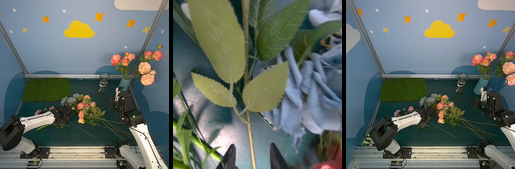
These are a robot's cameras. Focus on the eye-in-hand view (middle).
The thin yellowish stem at column 249, row 128: still ahead of the fingertips after they advance 0.4 inches in the direction they face? -> Yes.
